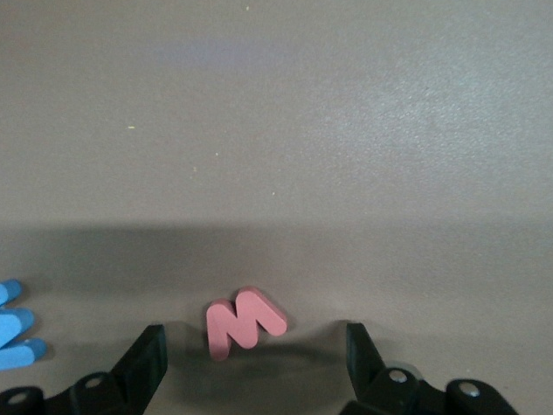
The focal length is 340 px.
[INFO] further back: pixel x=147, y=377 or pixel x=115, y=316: Pixel x=115, y=316
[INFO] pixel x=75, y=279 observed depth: 6.1 inches
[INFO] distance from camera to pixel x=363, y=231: 5.9 inches
